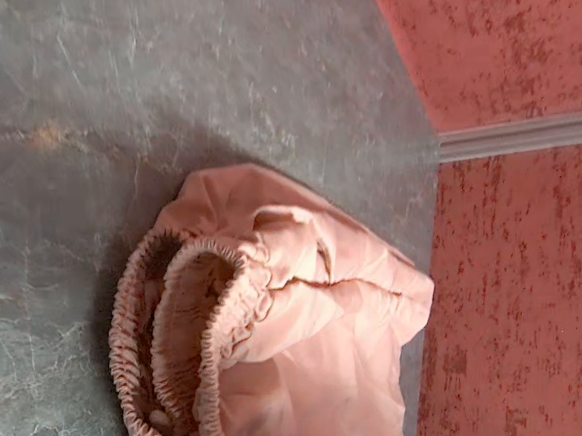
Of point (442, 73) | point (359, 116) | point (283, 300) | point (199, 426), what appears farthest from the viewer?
point (442, 73)

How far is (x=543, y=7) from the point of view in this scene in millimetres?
720

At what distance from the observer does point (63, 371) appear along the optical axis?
0.21 m

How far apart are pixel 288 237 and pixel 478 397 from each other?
693 mm

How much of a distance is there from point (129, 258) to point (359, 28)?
429 mm

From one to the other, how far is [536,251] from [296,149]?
56.7cm

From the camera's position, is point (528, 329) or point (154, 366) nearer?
point (154, 366)

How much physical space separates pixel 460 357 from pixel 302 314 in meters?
0.66

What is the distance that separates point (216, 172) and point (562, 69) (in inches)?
25.45

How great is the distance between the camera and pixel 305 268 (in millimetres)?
270

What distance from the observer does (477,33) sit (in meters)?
0.76

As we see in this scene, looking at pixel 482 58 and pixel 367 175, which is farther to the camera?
pixel 482 58

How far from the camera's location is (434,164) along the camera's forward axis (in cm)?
90.7

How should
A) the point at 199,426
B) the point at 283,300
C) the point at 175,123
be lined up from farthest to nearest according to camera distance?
the point at 175,123 > the point at 283,300 > the point at 199,426

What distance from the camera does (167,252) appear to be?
0.25 metres

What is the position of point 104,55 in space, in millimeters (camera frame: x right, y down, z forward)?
(-94, -78, 250)

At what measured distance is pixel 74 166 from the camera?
0.23 m

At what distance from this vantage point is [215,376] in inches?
8.07

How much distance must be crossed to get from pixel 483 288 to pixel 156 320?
0.76 m

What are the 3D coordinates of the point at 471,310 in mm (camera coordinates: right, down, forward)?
(261, 141, 894)

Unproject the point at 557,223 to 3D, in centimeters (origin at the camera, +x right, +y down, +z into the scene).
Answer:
(36.4, 1.7, 90.0)

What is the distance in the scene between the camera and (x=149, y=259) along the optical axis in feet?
0.81

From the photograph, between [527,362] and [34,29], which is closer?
[34,29]
